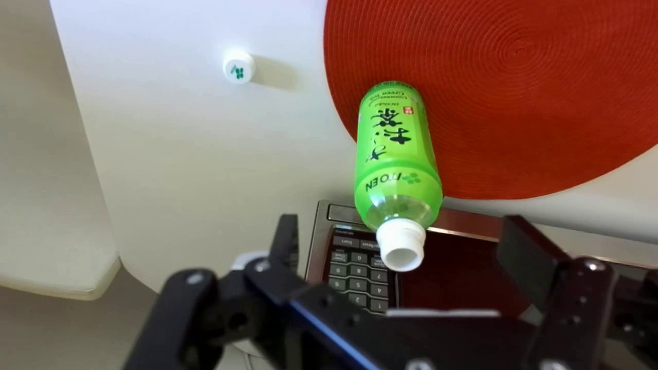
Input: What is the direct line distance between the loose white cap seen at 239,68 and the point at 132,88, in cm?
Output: ~13.6 centimeters
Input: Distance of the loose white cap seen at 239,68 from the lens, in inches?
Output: ~15.1 inches
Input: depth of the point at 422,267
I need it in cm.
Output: ~38.5 centimeters
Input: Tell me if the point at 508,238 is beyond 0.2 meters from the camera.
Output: nope
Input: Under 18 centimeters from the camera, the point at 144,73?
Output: nope
